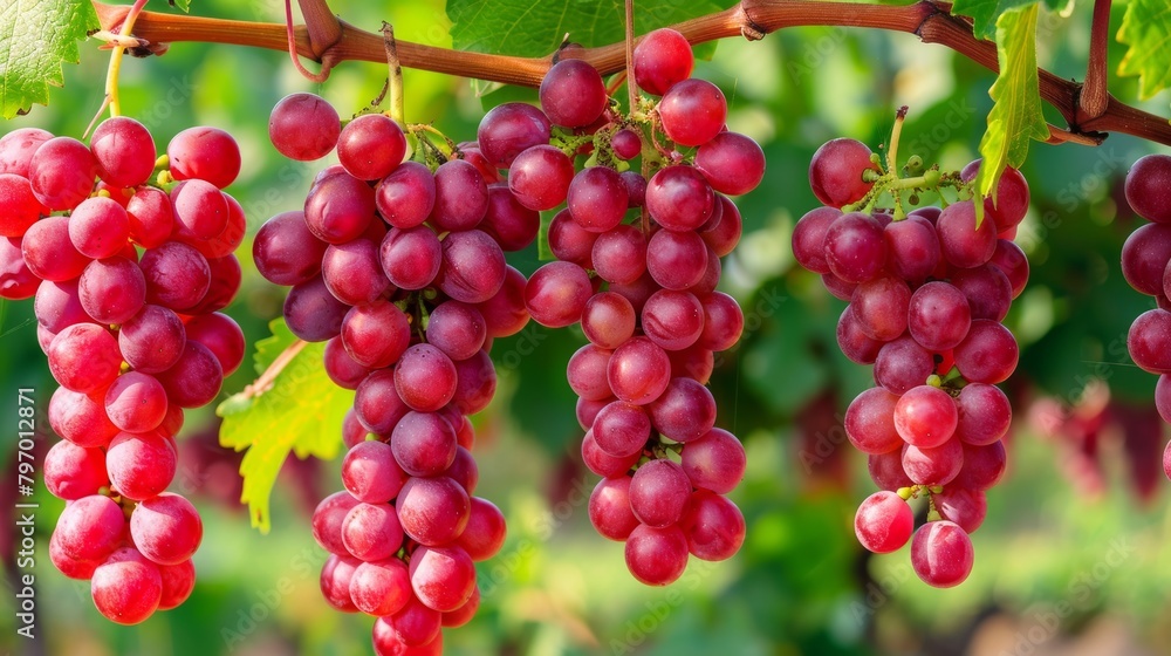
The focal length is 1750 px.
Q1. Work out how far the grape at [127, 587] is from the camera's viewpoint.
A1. I'd estimate 497 mm.

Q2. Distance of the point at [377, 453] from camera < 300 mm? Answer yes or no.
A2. no

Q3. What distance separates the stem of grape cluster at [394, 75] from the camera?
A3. Looks like 516 mm.

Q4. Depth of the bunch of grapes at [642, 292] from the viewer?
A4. Maybe 517 mm.

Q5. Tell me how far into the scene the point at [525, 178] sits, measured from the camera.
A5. Roughly 504 mm.

